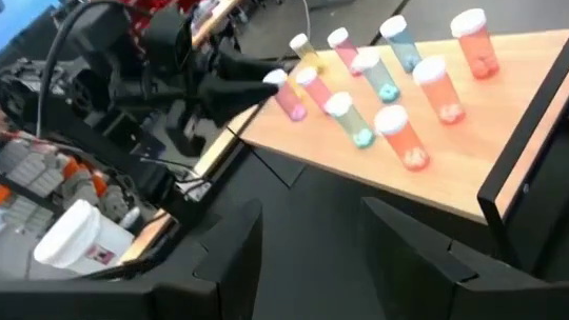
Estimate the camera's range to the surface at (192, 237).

28.7in.

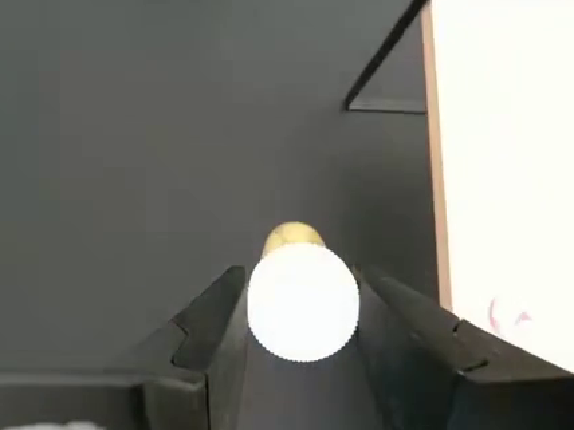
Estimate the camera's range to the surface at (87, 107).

13.0in.

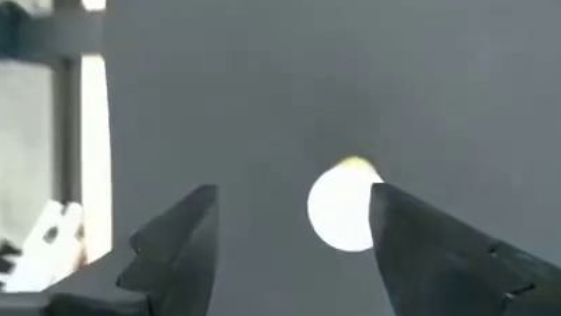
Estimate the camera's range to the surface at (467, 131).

7.7in.

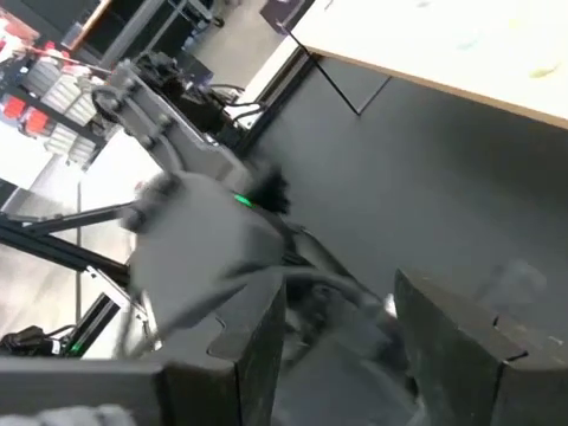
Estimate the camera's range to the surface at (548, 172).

13.9in.

